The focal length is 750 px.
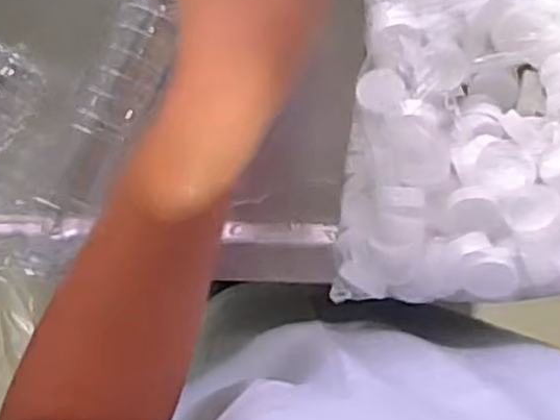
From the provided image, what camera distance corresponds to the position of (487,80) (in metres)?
0.482

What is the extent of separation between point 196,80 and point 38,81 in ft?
0.707

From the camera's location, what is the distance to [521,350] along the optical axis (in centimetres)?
45.8

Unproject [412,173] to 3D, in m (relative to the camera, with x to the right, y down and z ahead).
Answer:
(0.077, -0.024, 0.448)

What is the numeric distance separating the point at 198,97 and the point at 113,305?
4.02 inches

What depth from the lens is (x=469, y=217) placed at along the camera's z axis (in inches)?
17.97

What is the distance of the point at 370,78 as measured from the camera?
1.537 ft

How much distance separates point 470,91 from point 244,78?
21.0 centimetres

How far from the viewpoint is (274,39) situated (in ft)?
1.080

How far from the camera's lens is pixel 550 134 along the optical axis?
1.482 ft

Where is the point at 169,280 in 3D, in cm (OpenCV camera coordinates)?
(-5.2, 3.2, 34.9)

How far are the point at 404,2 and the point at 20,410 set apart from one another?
0.325 meters

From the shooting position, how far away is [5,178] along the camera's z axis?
561 millimetres

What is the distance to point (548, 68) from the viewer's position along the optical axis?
1.491ft

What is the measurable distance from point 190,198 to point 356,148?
16.9 cm

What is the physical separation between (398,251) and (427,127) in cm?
7.5

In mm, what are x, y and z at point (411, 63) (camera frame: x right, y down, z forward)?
(80, -92, 460)

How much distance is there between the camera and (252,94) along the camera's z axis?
333 mm
